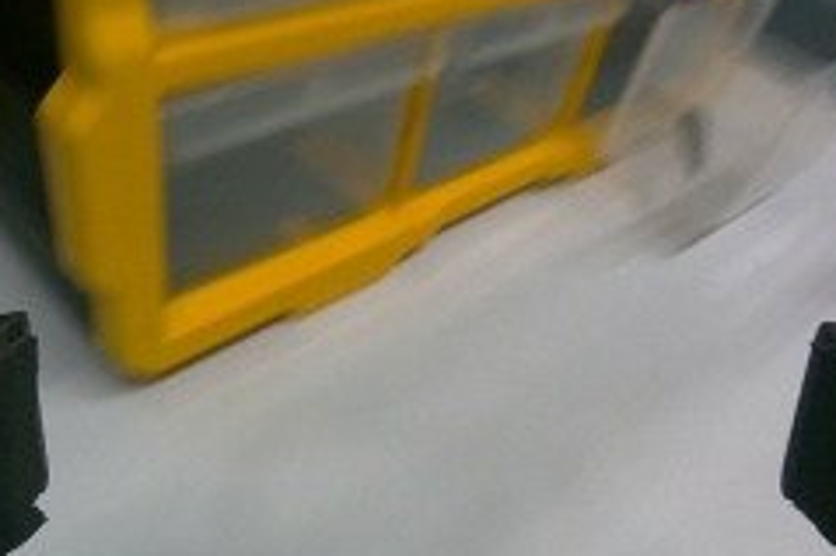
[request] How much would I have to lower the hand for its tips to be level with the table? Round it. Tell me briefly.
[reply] I'd estimate 13 cm.
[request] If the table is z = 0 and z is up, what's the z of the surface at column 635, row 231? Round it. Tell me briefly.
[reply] It's 0 cm up.
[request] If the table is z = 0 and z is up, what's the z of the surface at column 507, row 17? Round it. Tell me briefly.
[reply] Its height is 10 cm.
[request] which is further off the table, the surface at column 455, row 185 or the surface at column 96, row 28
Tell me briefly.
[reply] The surface at column 96, row 28 is higher.
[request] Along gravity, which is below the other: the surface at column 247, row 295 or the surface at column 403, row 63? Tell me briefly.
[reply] It's the surface at column 247, row 295.
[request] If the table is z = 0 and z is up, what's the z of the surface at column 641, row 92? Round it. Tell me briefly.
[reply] It's 6 cm up.
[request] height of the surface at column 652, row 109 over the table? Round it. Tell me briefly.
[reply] It's 6 cm up.
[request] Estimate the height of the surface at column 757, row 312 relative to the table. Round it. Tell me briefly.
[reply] Its height is 0 cm.
